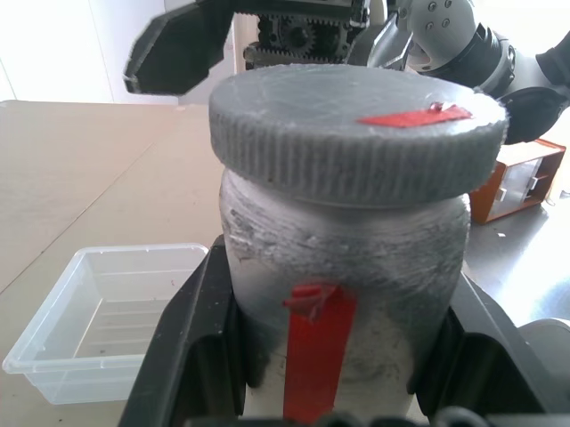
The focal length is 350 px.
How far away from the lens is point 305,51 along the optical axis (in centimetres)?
15.0

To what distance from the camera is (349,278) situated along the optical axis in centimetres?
5.5

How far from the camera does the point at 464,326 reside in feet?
0.199

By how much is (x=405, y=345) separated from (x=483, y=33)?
266 mm

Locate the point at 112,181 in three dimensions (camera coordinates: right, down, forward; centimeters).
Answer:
(-21.7, -4.3, 44.0)

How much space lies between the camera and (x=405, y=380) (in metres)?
0.066

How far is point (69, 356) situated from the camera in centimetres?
21.9

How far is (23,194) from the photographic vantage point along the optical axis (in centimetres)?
40.7

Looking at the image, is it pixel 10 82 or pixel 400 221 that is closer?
pixel 400 221

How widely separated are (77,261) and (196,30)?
200mm

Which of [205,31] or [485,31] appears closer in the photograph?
[205,31]

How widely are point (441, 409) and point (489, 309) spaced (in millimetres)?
22

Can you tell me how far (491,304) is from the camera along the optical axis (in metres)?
0.067

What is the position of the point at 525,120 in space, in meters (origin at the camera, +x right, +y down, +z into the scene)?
(0.198, -0.078, 0.286)

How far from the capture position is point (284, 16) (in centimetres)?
14.2

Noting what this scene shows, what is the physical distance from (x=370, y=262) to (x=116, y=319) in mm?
250

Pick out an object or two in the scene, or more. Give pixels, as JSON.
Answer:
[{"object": "grey ribbed lid", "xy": [355, 124]}]

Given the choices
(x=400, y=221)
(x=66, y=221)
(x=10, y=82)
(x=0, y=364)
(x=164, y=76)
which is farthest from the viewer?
(x=10, y=82)
